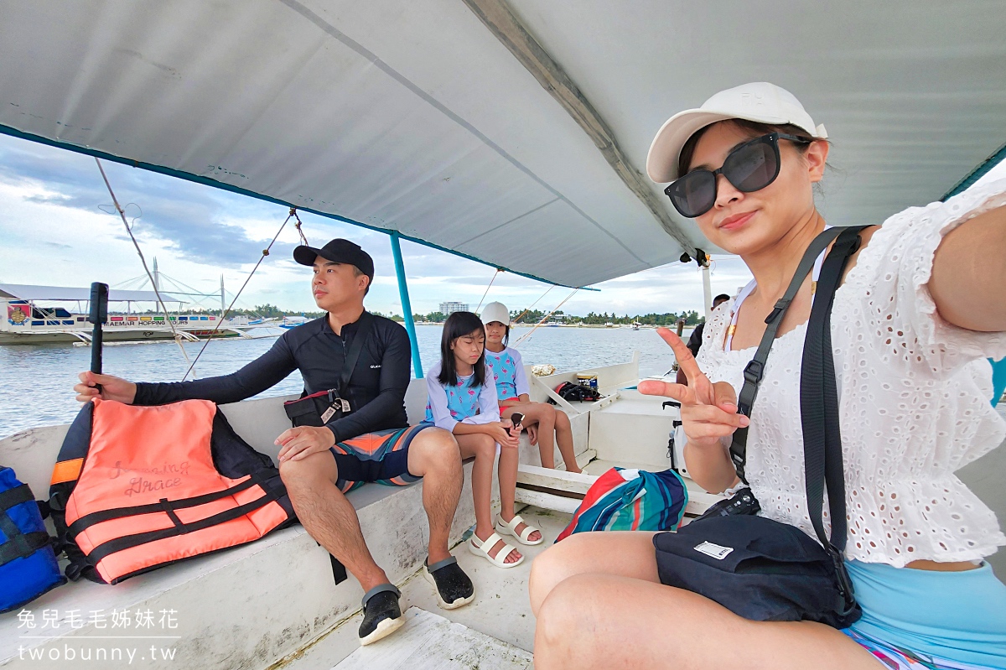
Distance of the girl wearing white cap at (518, 392) from the lens (millimetres)?
Answer: Looks like 2269 mm.
How far away does the white baseball cap at (723, 110) sit from the point where this was shot (millimetres)?
Answer: Depth: 631 mm.
Please tell me the depth of the black fanny pack at (763, 543) as seen from the camera. Measure in millimetres.
Answer: The depth is 580 mm.
I want to know how far pixel (2, 564) is from the camera. Measure in millimetres.
Answer: 833 mm.
ok so pixel (215, 537) and pixel (400, 555), which one is further away from the camera in this shot
Answer: Pixel (400, 555) is further.
